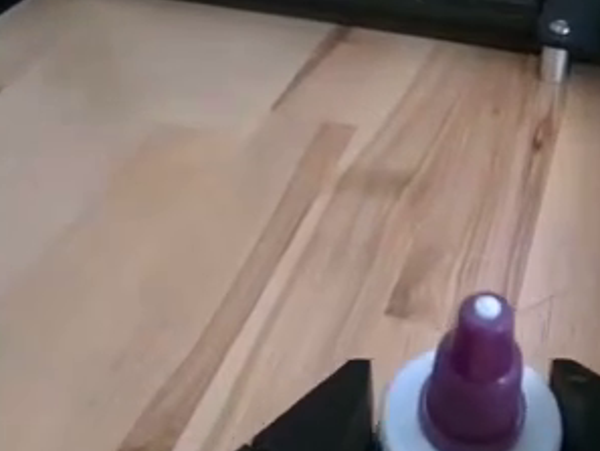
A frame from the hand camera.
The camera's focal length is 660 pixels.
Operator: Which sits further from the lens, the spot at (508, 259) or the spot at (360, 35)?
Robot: The spot at (360, 35), by depth.
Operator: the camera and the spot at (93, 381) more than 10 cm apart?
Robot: Yes
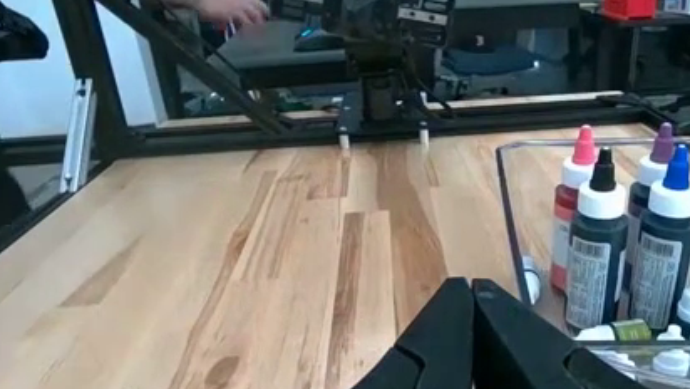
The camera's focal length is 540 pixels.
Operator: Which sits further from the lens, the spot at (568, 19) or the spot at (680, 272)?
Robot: The spot at (568, 19), by depth.
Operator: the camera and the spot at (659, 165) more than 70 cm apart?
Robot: No
